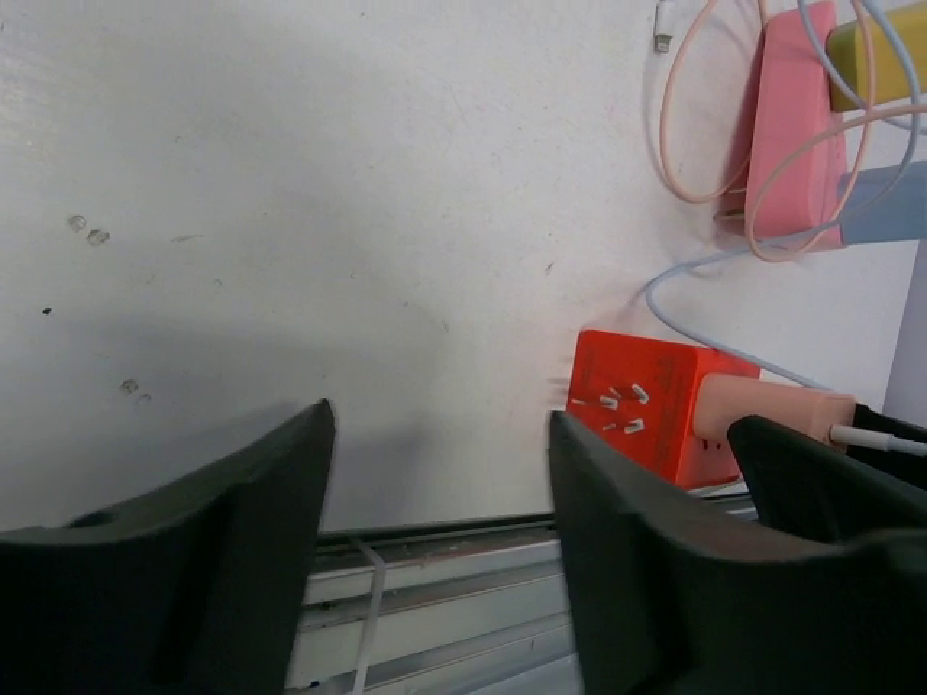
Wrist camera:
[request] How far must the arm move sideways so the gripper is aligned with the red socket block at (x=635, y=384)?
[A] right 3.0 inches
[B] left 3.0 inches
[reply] A
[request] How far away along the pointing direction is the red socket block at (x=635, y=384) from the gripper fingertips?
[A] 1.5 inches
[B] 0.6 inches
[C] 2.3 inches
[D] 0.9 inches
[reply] C
